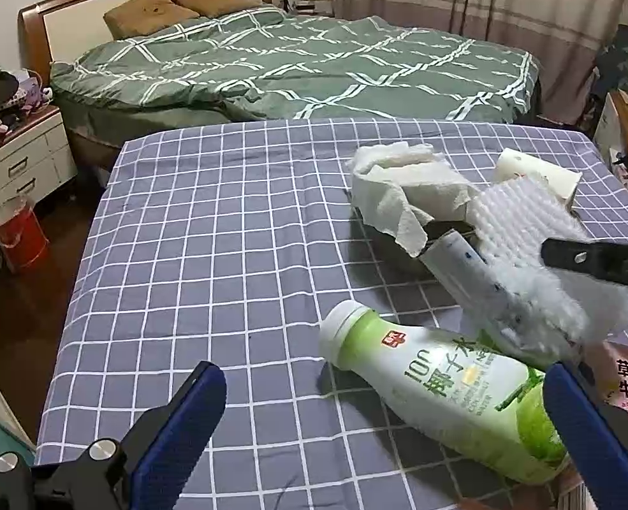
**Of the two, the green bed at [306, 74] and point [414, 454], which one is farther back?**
The farther one is the green bed at [306, 74].

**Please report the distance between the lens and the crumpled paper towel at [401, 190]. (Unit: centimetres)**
Approximately 27.0 cm.

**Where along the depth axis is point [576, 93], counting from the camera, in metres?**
I'd estimate 2.271 m.

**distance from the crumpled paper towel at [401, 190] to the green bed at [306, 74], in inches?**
Just about 43.9 in.

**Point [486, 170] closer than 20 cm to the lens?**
no

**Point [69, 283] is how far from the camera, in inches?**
52.0 in, roughly.

